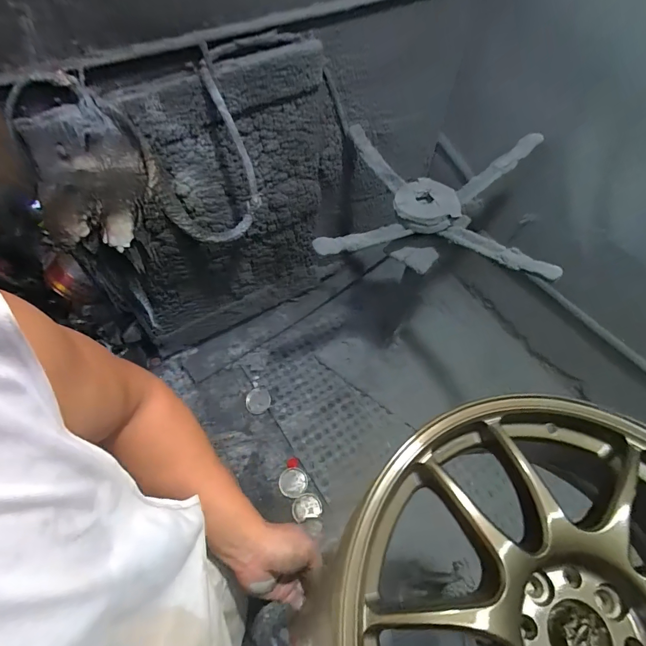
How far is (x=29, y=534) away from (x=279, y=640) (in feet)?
4.242

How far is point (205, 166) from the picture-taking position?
98.5cm

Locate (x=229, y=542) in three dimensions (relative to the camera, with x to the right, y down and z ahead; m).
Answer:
(-0.108, 0.254, 0.451)

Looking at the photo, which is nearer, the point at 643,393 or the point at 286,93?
the point at 286,93

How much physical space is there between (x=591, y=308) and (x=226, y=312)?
141.4cm

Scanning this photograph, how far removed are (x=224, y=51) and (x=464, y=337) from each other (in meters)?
1.477

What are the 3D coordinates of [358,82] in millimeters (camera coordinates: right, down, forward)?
(104, -708, 1148)

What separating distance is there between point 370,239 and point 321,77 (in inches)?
18.56

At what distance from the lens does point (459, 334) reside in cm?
183.9

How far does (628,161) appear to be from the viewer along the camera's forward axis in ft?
3.912

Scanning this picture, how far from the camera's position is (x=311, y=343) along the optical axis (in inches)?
66.58

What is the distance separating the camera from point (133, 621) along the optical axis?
0.823 ft

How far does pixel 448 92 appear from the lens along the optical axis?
4.316ft

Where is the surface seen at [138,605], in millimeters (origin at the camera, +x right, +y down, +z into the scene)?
(-120, 184, 254)

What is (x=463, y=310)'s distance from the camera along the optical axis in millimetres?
1828

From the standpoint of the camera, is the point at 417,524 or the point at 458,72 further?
the point at 458,72

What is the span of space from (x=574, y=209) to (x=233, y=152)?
113.6cm

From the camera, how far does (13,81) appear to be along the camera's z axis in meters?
0.687

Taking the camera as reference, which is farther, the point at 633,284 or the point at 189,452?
the point at 633,284

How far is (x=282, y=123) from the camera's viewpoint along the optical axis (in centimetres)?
104.0

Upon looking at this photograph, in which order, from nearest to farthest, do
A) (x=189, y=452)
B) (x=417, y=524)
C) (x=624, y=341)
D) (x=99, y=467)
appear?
(x=99, y=467) < (x=189, y=452) < (x=417, y=524) < (x=624, y=341)

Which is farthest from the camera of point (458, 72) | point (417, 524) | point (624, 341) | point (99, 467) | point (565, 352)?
point (565, 352)

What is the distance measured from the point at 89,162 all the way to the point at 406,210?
0.742 m
